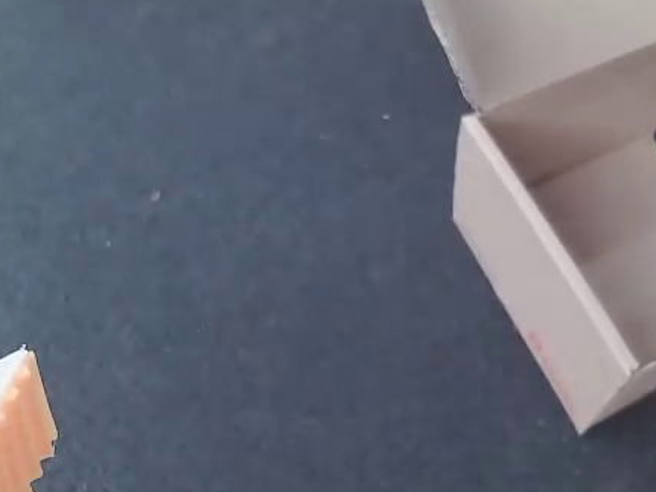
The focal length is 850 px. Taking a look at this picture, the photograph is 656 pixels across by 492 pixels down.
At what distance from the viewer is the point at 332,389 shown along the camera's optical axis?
1.257 ft

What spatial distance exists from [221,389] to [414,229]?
0.12 meters

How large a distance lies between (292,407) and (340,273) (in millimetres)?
70

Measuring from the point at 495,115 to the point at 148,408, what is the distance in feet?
0.68

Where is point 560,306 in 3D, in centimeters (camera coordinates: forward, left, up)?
(32.3, -9.2, -2.4)

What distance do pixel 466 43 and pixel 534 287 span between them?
0.344 feet

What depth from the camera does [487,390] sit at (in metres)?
0.38

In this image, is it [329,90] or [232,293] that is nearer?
[232,293]

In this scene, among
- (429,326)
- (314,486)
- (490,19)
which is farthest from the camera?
(429,326)

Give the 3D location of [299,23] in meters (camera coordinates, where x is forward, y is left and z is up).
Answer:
(0.481, 0.018, 0.130)

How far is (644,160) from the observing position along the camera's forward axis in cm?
42.0

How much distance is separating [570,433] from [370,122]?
193 millimetres

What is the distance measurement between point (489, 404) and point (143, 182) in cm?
21.2

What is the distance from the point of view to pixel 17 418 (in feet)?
0.36

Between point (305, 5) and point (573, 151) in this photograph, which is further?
point (305, 5)

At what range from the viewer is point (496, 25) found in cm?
32.0

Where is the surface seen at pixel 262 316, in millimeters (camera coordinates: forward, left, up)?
(401, 31, -33)

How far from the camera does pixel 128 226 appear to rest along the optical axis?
42.7 cm

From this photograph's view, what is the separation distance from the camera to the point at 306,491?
1.191 ft

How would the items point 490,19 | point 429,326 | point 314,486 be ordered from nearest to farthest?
point 490,19 → point 314,486 → point 429,326

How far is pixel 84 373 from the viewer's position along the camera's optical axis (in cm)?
39.3

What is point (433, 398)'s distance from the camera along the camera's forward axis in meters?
0.38

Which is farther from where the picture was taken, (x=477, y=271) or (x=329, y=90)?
(x=329, y=90)
